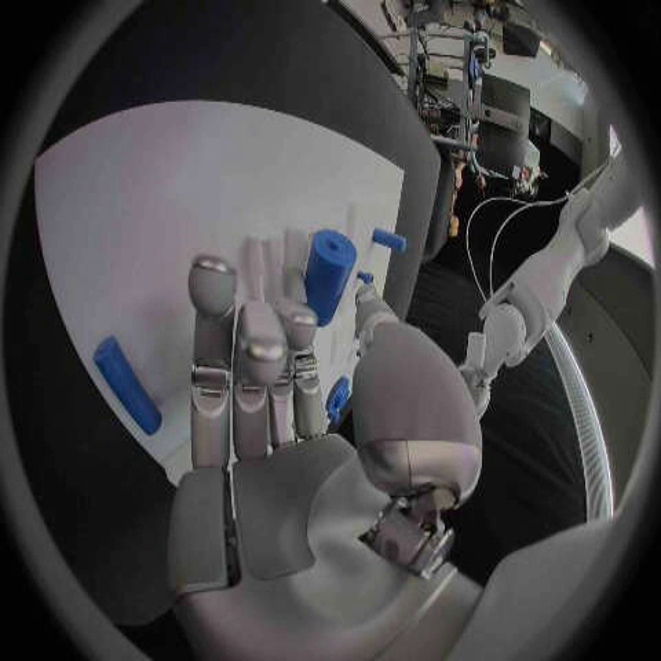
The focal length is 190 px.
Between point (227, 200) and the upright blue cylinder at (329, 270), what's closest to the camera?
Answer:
point (227, 200)
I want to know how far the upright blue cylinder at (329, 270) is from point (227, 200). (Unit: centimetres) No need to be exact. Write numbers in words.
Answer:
seven centimetres
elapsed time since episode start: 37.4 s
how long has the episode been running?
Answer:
37.4 s
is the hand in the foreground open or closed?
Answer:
Open, not gripping anything
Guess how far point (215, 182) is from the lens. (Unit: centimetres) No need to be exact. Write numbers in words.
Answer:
seven centimetres
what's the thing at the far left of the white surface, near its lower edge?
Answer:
It's a blue cylindrical rod lying on its side.
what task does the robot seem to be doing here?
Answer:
It looks like the robot hand is reaching to handle parts on a white surface.
